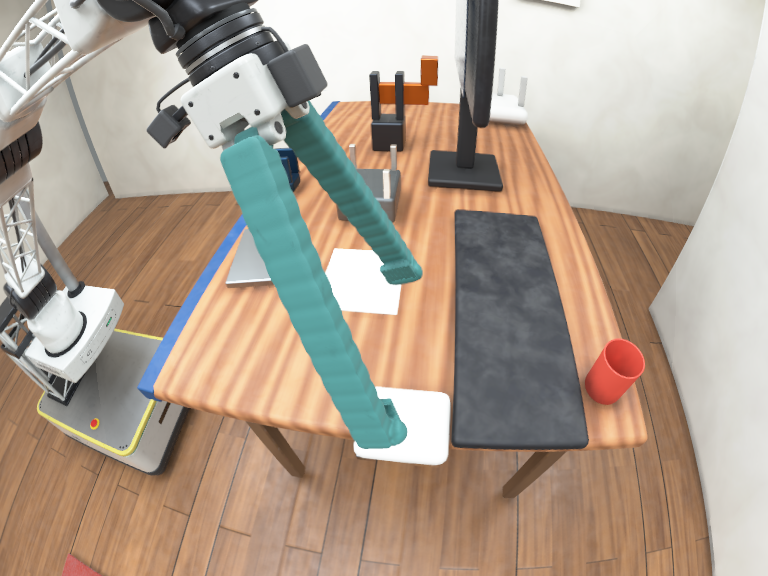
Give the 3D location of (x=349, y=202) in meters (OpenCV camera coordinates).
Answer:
(-0.034, -0.084, 0.356)

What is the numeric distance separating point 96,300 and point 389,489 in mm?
1244

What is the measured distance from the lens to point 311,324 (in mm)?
257

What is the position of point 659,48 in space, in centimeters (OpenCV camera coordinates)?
(165.1, -143.5, 146.1)

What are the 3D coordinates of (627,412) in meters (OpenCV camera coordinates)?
(0.461, 0.236, 0.572)

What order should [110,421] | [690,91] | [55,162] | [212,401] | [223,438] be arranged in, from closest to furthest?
1. [212,401]
2. [110,421]
3. [223,438]
4. [690,91]
5. [55,162]

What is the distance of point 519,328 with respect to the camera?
0.697m

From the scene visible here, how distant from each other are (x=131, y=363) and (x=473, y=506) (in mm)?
1398

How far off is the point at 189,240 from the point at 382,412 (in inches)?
94.20

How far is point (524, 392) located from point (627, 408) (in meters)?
0.226

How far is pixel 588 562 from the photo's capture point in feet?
2.944

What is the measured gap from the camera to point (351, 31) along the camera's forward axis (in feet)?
5.829

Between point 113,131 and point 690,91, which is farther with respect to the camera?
point 113,131

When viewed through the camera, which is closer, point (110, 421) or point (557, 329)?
point (557, 329)

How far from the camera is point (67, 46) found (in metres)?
1.750

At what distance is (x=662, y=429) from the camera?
1.207 m

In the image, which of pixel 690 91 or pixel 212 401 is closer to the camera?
pixel 212 401

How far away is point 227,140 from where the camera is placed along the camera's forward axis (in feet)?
0.703

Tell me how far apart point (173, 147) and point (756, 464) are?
3808 mm

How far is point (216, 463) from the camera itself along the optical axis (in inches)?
48.39

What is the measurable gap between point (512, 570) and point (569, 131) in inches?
91.58

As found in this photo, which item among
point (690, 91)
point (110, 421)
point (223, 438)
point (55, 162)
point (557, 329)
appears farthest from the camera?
point (55, 162)

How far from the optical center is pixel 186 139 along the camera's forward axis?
2.382 m
